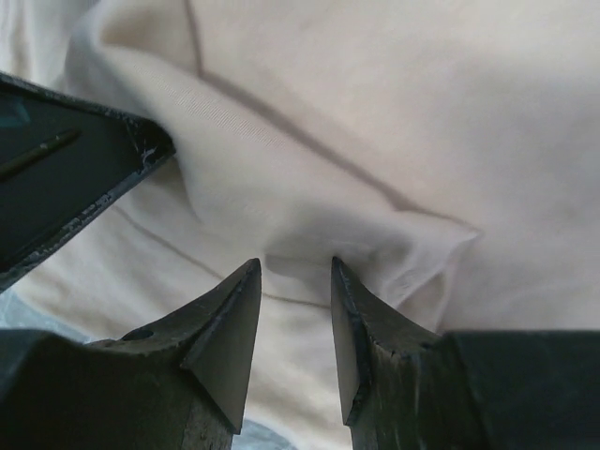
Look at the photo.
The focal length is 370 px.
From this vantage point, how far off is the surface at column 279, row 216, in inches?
6.1 inches.
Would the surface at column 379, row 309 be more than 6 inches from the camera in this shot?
No.
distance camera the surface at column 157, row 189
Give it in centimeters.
18.2 centimeters.
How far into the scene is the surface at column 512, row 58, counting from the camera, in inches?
4.6 inches.
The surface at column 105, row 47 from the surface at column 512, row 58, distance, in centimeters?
14.8 centimeters.
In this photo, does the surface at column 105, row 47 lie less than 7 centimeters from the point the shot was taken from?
No.
